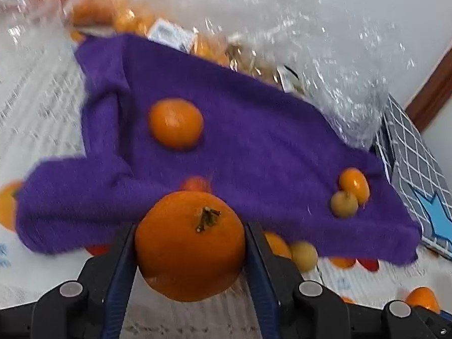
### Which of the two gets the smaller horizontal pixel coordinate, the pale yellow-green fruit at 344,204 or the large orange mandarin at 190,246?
the large orange mandarin

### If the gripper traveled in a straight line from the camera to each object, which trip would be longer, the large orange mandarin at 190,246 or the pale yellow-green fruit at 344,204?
the pale yellow-green fruit

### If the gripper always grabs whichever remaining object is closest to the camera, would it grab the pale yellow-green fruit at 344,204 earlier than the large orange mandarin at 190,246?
no

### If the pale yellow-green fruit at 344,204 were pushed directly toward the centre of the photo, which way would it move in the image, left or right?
left

